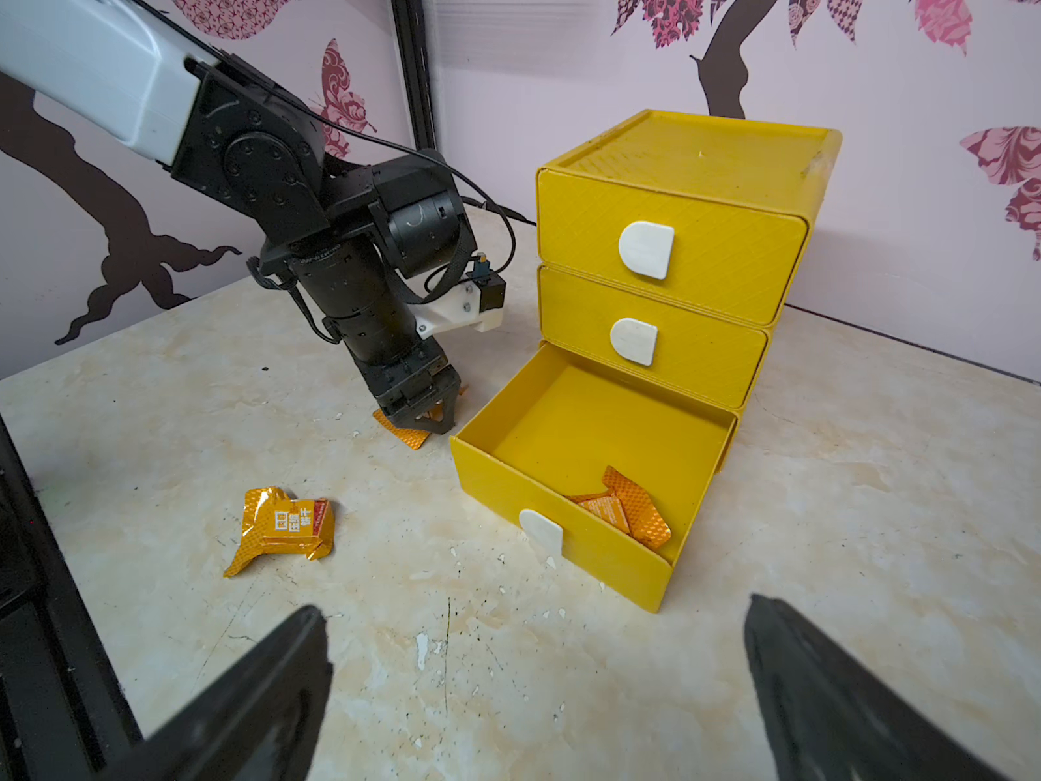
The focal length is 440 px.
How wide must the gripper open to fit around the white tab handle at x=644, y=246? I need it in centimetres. roughly 3.7 cm
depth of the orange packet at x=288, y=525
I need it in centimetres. roughly 34.6 cm
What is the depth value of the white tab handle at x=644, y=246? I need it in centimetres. roughly 30.8 cm
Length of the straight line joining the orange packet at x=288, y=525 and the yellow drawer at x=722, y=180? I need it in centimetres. roughly 40.9 cm
